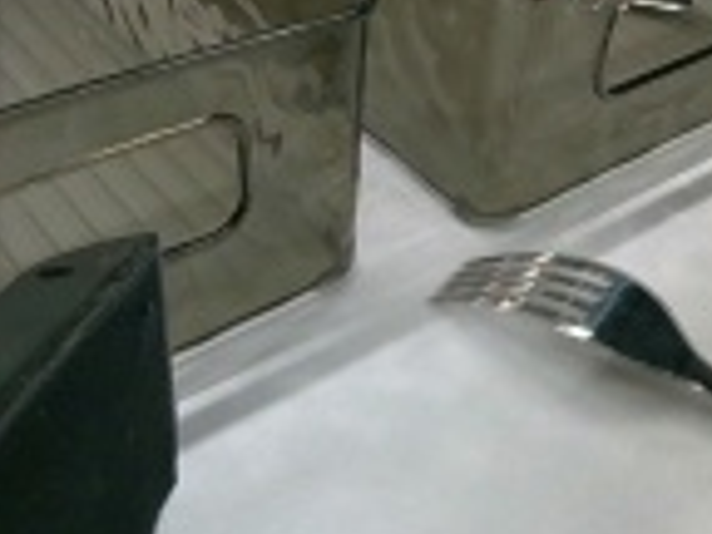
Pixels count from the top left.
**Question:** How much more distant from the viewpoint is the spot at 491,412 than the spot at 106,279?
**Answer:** 5.8 in

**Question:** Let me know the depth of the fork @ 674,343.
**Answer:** 9.4 in

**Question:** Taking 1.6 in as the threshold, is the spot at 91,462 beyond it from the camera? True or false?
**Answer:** True

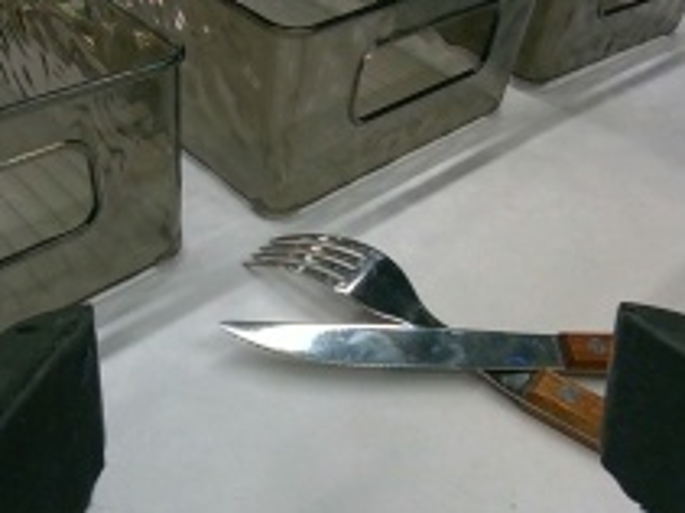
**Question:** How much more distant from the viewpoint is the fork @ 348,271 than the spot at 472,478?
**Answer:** 1.3 in

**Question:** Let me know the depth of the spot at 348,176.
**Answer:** 11.2 in

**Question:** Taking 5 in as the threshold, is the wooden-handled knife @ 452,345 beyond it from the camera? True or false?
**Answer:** True

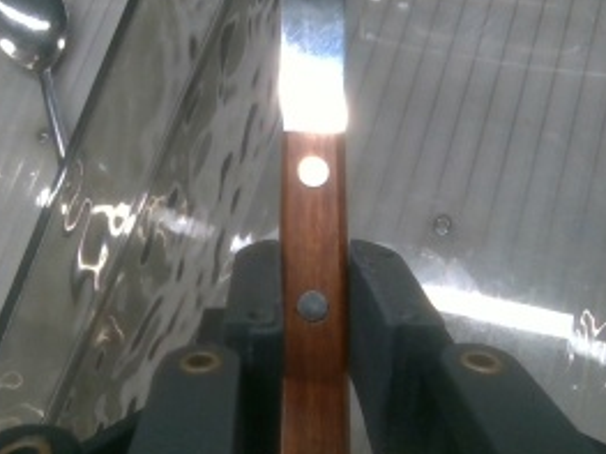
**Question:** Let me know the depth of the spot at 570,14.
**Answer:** 8.6 in

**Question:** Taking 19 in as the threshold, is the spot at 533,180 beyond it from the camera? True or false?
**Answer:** False

